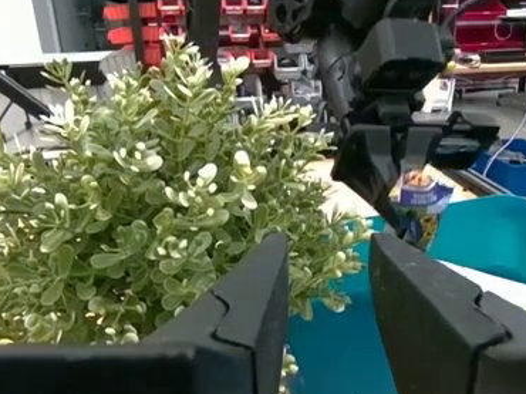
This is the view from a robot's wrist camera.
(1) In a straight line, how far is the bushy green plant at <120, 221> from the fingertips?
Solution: 3.7 in.
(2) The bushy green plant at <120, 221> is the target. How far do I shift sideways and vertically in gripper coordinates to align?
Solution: Go 2.8 in left and 0.8 in down.
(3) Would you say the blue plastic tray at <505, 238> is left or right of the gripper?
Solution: Right!
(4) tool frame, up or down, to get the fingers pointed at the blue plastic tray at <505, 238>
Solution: It's down.
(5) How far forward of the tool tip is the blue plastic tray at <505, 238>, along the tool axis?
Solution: That'd be 11.0 in.
